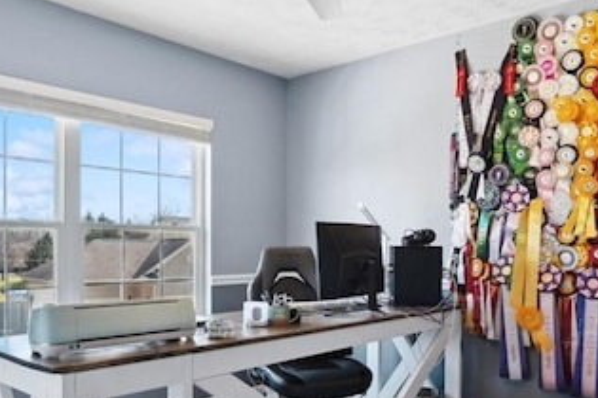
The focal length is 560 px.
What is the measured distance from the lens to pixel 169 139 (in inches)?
152

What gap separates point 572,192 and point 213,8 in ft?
7.41

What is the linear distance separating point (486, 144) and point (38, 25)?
8.81 ft

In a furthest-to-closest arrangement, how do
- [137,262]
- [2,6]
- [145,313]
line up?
1. [137,262]
2. [2,6]
3. [145,313]

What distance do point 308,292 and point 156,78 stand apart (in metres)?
1.73

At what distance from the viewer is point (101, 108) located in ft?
11.1

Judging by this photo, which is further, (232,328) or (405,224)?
(405,224)

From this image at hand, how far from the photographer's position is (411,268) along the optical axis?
3126 millimetres

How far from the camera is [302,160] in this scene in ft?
14.9

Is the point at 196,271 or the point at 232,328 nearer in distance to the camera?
the point at 232,328

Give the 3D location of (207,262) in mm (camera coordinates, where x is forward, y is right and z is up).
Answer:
(3987, -659, -468)

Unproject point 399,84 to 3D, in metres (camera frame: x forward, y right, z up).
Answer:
(3.99, 0.69, 0.78)

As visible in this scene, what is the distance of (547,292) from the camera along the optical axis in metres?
3.13

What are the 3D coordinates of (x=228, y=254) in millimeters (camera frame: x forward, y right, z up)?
(4139, -527, -428)

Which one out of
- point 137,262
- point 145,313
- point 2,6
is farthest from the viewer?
point 137,262

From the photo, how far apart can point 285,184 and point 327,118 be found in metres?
0.64

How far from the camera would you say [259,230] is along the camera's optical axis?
4.39 m

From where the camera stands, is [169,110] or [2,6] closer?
[2,6]

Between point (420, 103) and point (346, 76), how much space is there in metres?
0.70

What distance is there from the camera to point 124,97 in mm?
3554

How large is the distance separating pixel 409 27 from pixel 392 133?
0.72 metres

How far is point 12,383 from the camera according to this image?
5.60ft

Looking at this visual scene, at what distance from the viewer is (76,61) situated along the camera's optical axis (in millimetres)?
3334
